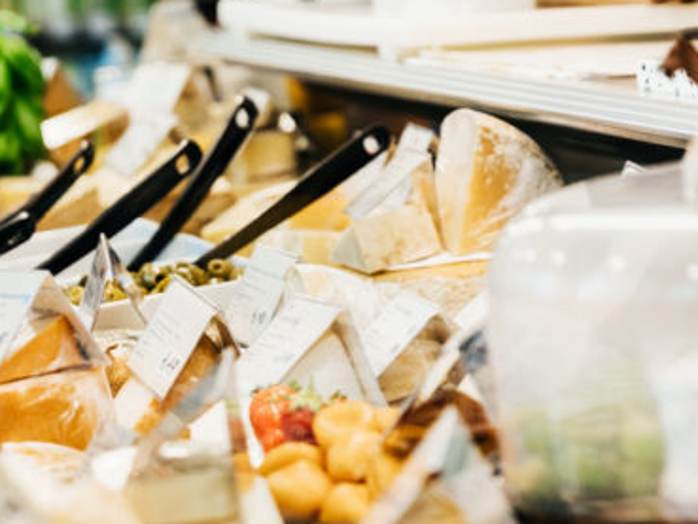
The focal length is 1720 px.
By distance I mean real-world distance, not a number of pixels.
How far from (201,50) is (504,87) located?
1319 millimetres

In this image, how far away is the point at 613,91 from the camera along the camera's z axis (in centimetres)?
176

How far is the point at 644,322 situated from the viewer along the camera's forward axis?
1061 mm

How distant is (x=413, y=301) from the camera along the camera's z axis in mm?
1616

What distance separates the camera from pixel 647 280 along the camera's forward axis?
106cm

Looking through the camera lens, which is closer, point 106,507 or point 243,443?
point 106,507

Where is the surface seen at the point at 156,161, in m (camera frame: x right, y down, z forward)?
(-0.30, -0.16, 2.68)

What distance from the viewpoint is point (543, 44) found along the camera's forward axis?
2.32 metres

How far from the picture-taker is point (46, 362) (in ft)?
5.16

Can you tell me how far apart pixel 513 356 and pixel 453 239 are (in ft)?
2.72

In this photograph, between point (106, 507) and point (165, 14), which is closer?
point (106, 507)

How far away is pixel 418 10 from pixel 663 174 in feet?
3.81

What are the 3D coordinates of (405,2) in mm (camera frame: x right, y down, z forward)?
(77, -356, 2387)

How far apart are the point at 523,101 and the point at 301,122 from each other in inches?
37.3

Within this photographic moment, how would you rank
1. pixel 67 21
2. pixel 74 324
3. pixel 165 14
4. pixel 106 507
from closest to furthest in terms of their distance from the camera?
1. pixel 106 507
2. pixel 74 324
3. pixel 165 14
4. pixel 67 21

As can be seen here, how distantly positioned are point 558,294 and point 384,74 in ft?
4.08

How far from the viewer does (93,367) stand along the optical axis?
5.12 feet

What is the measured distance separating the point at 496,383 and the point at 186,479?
0.23 meters

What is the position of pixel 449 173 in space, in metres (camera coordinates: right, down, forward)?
(0.11, -0.10, 1.95)

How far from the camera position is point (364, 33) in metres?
2.37

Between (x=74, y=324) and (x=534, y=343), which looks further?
(x=74, y=324)

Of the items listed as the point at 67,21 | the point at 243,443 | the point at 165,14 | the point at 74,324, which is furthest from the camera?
the point at 67,21

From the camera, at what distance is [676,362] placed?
105 centimetres
